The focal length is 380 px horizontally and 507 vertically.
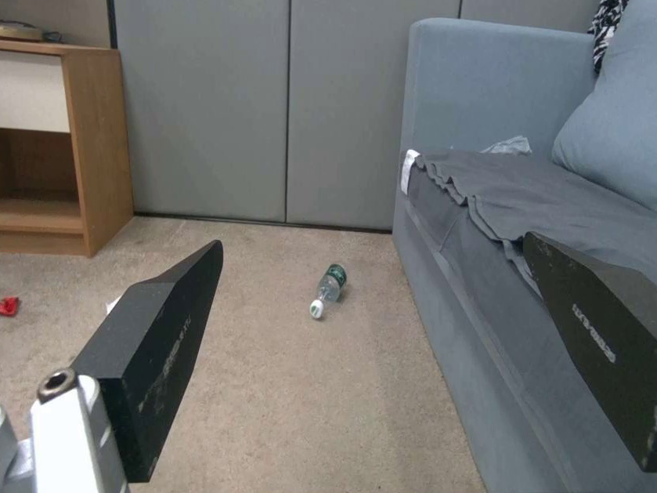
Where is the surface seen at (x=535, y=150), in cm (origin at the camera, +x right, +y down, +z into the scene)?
(58.8, -20.4, 106.2)

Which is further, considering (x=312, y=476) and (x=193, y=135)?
(x=193, y=135)

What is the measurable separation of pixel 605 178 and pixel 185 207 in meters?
1.22

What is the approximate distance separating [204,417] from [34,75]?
2.349 ft

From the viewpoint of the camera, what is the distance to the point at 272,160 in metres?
1.29

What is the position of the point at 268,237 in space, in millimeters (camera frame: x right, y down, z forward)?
(-200, -22, 1299)

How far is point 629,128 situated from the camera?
0.70 m

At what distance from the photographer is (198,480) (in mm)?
596

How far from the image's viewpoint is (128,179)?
1321 mm

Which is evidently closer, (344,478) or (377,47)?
(344,478)

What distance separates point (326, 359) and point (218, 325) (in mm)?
268

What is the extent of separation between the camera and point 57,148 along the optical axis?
128.8cm

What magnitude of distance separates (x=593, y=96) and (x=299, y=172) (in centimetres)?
84.5

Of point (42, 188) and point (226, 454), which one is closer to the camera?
point (226, 454)

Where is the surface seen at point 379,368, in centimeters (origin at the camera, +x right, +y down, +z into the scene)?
(11.3, 20.3, 84.8)

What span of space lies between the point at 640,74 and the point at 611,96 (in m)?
0.06

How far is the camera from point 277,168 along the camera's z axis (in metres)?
1.30

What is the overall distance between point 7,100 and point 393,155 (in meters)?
1.03

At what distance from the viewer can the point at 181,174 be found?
131.7cm

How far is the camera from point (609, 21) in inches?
39.20

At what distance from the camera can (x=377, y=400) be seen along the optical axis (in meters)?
0.78
